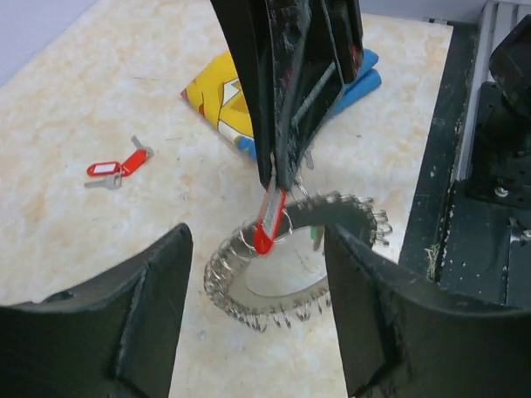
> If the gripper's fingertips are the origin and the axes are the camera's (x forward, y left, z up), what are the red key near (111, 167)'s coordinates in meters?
(0.321, 0.202, 0.049)
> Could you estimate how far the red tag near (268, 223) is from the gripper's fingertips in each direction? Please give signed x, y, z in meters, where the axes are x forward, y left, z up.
(0.036, -0.005, 0.000)
